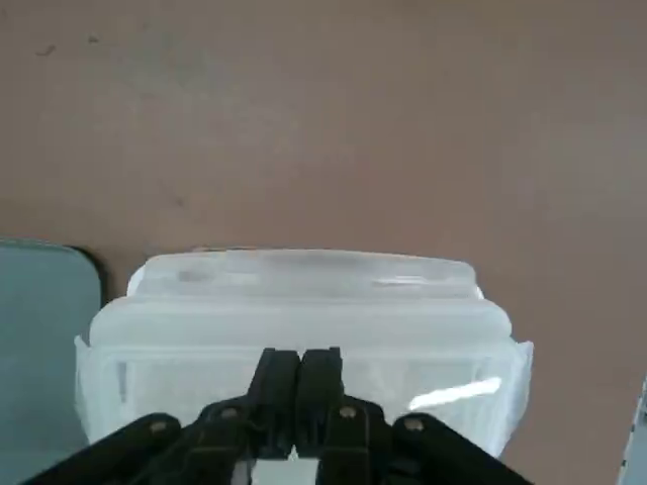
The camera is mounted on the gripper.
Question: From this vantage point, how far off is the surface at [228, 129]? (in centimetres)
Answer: about 31.3 centimetres

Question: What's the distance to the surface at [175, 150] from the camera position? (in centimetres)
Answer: about 31.0 centimetres

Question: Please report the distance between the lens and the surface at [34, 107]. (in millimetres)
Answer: about 294 millimetres

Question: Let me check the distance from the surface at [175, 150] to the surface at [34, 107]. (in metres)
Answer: about 0.106 metres

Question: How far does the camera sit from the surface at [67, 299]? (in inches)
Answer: about 12.2 inches

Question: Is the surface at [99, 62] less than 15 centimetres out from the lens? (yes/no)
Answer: no

